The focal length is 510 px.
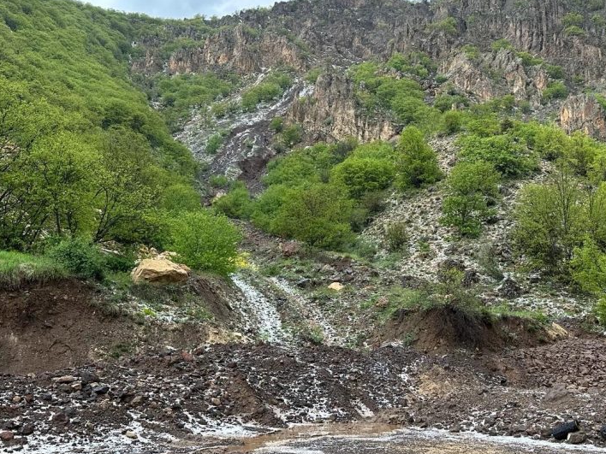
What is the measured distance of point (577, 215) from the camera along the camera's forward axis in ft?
122

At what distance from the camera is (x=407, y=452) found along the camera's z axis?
11.8 meters

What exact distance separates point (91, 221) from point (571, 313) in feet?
95.0

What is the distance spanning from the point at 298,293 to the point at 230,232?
6.81m

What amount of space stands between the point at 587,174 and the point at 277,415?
49.1 m

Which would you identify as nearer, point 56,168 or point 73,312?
point 73,312

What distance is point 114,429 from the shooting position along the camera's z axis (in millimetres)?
13050

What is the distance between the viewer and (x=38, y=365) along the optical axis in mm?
17245

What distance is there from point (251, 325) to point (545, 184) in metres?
32.5

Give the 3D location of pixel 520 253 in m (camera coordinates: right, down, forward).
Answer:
(17.31, 2.10, 39.27)

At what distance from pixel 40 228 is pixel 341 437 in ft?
64.8

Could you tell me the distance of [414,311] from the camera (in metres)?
26.5

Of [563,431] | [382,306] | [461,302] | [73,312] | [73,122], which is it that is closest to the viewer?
[563,431]

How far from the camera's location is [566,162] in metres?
50.6

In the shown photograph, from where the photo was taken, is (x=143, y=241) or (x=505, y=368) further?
(x=143, y=241)

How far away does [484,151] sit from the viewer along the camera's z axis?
171 ft

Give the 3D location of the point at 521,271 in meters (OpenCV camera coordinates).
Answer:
(16.57, 3.36, 37.49)

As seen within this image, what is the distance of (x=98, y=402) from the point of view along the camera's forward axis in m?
14.0

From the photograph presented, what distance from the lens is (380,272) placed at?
128 feet

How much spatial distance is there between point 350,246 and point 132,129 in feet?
153

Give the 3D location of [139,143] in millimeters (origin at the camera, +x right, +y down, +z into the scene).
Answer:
(-21454, -11104, 67520)

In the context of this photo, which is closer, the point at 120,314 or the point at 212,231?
the point at 120,314

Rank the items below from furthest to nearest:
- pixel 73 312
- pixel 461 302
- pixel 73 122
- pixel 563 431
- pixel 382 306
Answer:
pixel 73 122 > pixel 382 306 > pixel 461 302 > pixel 73 312 > pixel 563 431
